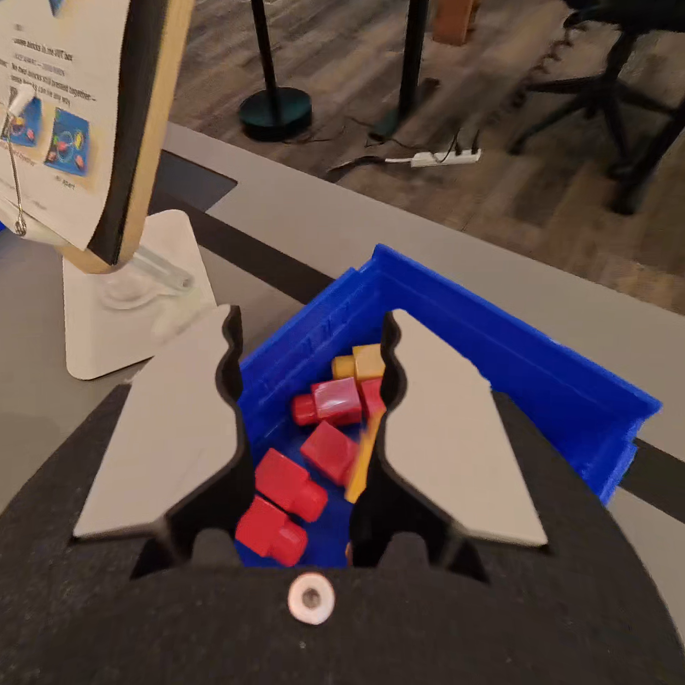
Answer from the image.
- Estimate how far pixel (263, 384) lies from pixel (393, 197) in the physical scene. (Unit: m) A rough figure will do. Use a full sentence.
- The estimated distance from pixel (263, 384) to pixel (393, 197) is 1.48 m.
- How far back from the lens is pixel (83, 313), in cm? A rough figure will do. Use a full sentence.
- The camera sees pixel (83, 313) at a depth of 40 cm.
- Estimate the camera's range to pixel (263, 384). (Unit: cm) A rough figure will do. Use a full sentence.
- Pixel (263, 384) has a depth from the camera of 28 cm.
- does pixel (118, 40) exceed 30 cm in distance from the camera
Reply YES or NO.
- NO
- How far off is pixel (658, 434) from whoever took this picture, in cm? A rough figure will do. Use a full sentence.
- The z-distance from the camera to pixel (658, 434) is 33 cm.
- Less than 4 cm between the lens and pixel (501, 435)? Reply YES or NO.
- NO
